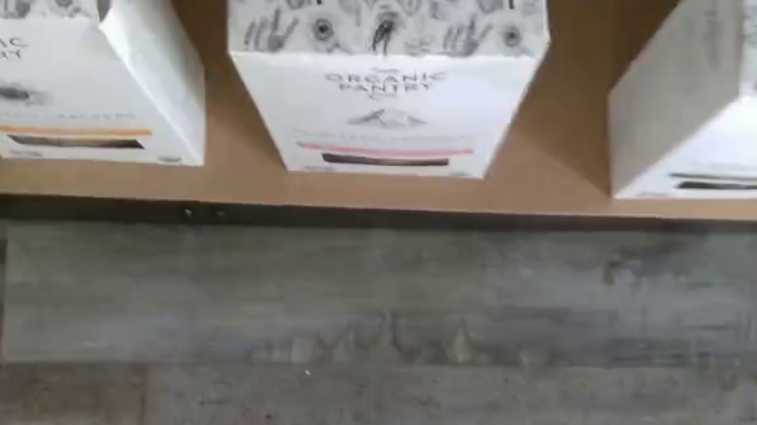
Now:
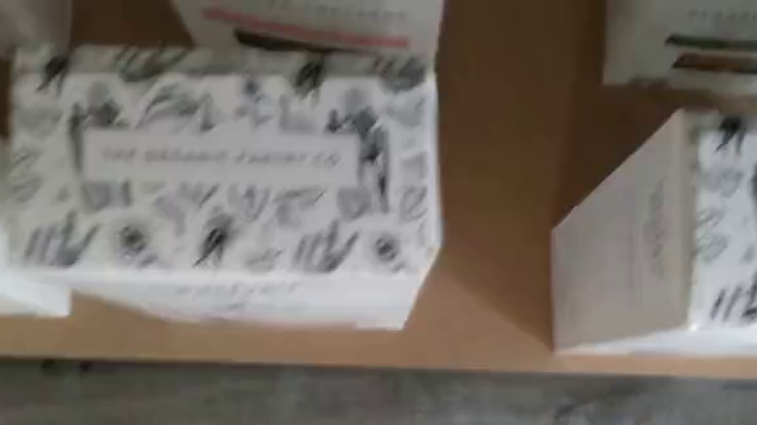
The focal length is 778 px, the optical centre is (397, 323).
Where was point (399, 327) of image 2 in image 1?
[480, 177]
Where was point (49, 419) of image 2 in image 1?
[176, 268]
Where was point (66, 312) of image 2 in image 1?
[202, 163]
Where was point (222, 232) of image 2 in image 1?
[389, 24]
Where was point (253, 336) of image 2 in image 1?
[357, 183]
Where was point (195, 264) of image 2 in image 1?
[368, 49]
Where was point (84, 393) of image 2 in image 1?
[204, 247]
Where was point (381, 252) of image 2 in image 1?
[508, 39]
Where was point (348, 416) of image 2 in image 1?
[427, 269]
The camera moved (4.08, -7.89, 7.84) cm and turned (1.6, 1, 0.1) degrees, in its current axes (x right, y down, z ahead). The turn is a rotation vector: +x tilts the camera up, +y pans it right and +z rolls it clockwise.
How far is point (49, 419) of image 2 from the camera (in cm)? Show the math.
Same point in image 1: (176, 268)
Lens distortion: small
With the camera's turn undone = (176, 268) rotated by (-1.6, -1, -0.1) degrees = (162, 290)
Disparity in y = 290 - 419 = -129 px
Pixels from centre = 290 - 323 = -33 px
Depth = (focal length · move down - pixels from centre · move ahead) / disparity = (778 · (-7.89) - (-33) · 7.84) / (-129) = (-6138.42 - (-258.72)) / (-129) = -5879.7 / (-129) = 45.6 cm
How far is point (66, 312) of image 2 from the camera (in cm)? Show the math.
Same point in image 1: (202, 163)
Lens distortion: small
With the camera's turn undone = (202, 163) rotated by (-1.6, -1, -0.1) degrees = (188, 185)
Disparity in y = 185 - 312 = -127 px
Pixels from centre = 185 - 323 = -138 px
Depth = (focal length · move down - pixels from centre · move ahead) / disparity = (778 · (-7.89) - (-138) · 7.84) / (-127) = (-6138.42 - (-1081.92)) / (-127) = -5056.5 / (-127) = 39.8 cm
